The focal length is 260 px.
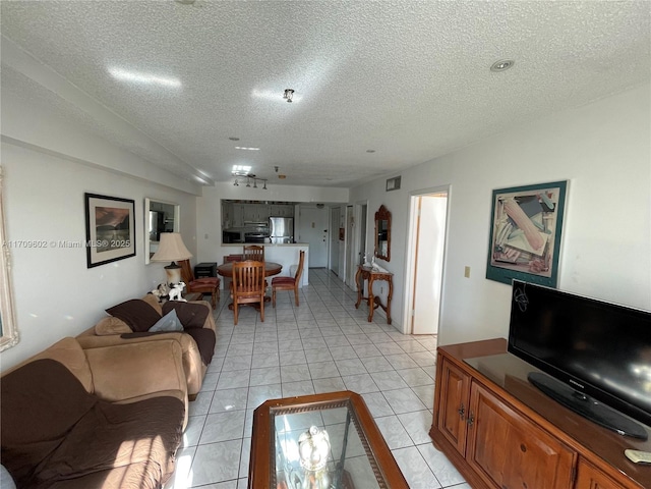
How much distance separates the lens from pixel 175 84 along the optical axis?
1465 mm

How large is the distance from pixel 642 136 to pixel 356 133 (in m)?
1.69

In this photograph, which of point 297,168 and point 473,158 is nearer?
point 473,158

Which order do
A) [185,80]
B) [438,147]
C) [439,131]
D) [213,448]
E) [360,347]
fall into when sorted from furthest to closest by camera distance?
1. [360,347]
2. [438,147]
3. [439,131]
4. [213,448]
5. [185,80]

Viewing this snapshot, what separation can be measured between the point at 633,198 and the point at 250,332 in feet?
12.5

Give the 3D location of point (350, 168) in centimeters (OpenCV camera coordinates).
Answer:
(36, -110, 380)

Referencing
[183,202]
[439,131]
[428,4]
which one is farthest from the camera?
[183,202]

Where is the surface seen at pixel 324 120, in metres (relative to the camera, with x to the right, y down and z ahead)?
(0.00, -0.93, 1.98)

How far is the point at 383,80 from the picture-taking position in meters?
1.39

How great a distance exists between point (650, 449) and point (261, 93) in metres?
2.43

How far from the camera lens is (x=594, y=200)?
60.8 inches

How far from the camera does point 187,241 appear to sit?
16.4 ft

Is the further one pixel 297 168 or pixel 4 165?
pixel 297 168

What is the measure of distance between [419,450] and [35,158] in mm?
3249

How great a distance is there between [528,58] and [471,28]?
1.30 feet

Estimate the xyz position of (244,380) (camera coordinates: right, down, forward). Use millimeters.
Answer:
(-796, 1336, 2588)

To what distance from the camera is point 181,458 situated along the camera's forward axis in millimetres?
1738

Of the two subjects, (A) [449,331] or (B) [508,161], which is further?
(A) [449,331]

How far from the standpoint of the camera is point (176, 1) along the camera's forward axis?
0.89 metres

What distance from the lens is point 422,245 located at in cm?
366

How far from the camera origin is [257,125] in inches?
83.4

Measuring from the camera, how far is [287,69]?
131cm

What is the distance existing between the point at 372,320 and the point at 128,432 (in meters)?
3.39
